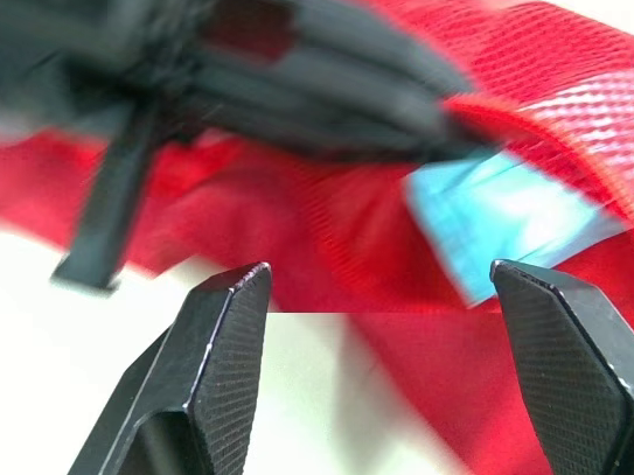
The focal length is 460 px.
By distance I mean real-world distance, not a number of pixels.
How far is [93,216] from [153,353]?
1.92 inches

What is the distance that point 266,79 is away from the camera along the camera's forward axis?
0.097 m

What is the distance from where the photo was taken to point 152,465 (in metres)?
0.057

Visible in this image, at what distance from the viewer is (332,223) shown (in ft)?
0.461

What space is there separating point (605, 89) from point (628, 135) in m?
0.016

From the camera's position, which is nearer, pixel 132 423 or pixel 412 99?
pixel 132 423

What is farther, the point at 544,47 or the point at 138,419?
the point at 544,47

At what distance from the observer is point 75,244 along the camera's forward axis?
0.102m

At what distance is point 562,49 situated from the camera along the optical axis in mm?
130

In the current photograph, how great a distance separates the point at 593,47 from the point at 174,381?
0.461 ft

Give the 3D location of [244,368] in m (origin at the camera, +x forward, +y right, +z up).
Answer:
(0.078, -0.012, -0.022)

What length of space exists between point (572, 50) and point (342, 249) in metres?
0.087

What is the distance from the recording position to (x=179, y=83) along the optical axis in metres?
0.098

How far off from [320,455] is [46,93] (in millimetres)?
129

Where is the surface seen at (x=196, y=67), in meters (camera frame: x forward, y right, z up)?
(0.097, -0.025, 0.035)

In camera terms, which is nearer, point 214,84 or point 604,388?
point 604,388

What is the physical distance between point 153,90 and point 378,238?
0.071 meters

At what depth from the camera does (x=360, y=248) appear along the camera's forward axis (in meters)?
0.138

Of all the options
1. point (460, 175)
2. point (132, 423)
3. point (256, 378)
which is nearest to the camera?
point (132, 423)

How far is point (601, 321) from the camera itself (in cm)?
6.8

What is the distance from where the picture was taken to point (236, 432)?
71mm

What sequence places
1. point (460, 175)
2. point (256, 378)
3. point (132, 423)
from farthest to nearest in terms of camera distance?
point (460, 175) → point (256, 378) → point (132, 423)

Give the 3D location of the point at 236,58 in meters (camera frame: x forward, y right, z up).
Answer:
(0.096, -0.017, 0.037)
